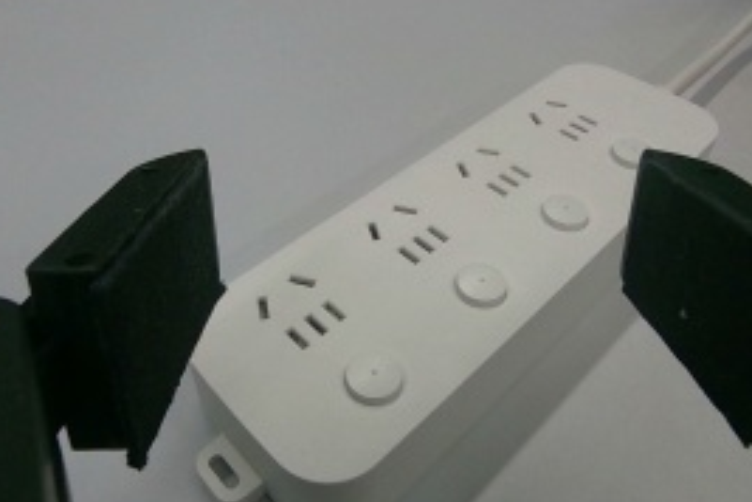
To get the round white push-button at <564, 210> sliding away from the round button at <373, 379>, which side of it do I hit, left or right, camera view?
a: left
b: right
a
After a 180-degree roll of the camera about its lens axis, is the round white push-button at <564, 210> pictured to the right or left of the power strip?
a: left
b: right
a
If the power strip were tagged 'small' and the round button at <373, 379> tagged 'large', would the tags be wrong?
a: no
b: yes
b
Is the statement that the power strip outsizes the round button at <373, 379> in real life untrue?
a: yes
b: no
b
